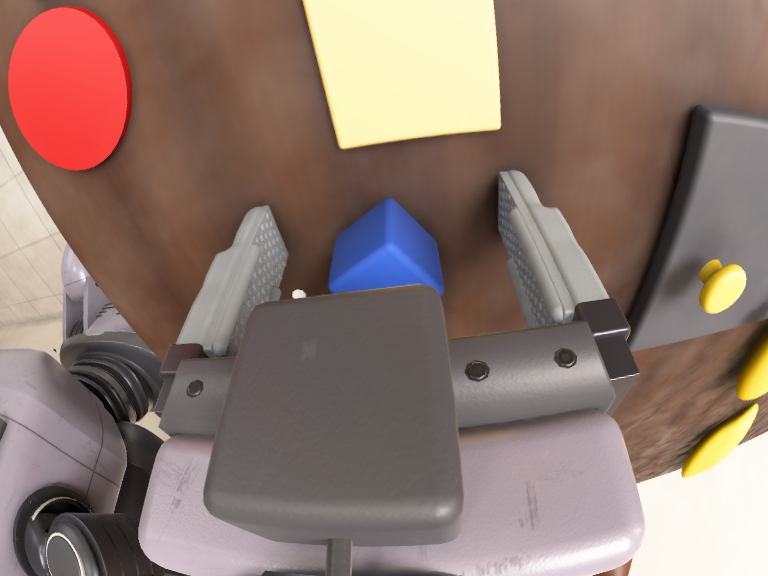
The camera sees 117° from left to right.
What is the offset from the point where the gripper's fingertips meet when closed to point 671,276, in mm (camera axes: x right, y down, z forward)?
(151, 25, 4)

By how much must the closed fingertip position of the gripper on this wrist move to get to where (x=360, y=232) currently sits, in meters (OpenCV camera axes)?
(-0.010, 0.009, -0.010)

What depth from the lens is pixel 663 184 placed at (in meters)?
0.138

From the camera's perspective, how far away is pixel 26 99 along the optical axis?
0.096 meters

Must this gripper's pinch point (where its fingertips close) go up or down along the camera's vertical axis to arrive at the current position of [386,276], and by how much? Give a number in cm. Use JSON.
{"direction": "down", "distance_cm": 2.7}

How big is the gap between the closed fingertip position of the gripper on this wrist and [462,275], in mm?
51

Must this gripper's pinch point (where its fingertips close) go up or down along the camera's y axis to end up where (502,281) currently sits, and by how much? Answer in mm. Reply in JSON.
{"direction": "down", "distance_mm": 28}

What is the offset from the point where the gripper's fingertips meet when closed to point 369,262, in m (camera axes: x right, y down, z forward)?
(-0.006, 0.022, -0.025)

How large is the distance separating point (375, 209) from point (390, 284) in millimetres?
33

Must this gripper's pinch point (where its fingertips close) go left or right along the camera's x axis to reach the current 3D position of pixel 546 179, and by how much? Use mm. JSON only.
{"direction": "right", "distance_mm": 66}

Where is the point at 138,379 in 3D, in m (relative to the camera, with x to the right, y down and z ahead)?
(-0.386, 0.144, 0.495)

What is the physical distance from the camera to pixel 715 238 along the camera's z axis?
14.0cm

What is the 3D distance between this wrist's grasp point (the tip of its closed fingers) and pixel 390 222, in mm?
22

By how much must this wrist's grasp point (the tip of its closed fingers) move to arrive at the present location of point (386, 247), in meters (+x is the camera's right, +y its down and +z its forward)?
(0.000, 0.017, -0.029)

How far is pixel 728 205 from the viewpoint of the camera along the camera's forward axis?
0.413 ft

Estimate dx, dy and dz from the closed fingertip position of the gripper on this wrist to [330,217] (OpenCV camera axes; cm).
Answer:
(-2.3, 0.1, 0.1)

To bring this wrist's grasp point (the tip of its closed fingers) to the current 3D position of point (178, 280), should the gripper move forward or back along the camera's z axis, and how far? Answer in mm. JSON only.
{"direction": "forward", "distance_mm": 27}

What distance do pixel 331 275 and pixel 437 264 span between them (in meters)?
0.042

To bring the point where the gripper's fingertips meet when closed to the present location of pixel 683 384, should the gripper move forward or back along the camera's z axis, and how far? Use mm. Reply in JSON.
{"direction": "forward", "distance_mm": 119}

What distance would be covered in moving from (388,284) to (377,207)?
0.033 m
